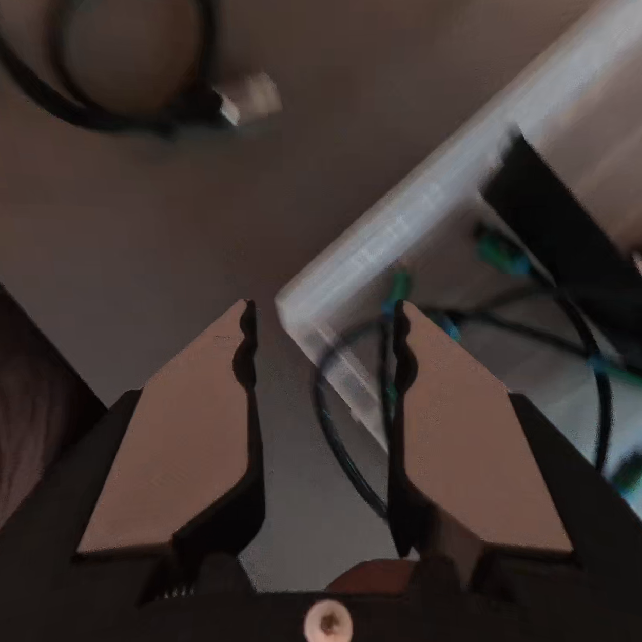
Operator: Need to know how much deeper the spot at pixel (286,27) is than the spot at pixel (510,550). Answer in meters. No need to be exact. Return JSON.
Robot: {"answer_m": 0.23}
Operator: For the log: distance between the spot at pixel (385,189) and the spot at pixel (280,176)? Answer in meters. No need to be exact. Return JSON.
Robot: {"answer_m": 0.07}
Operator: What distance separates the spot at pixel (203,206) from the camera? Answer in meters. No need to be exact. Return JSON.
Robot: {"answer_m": 0.30}
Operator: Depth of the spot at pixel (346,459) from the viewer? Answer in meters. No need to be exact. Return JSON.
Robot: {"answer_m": 0.22}
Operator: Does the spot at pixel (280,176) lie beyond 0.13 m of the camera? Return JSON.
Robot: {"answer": true}
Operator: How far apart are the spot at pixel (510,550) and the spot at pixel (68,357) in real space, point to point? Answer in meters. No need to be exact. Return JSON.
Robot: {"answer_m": 0.33}
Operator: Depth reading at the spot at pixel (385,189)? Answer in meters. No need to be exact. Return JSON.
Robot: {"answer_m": 0.28}
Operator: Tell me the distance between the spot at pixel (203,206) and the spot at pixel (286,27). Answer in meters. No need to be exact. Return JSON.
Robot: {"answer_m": 0.13}
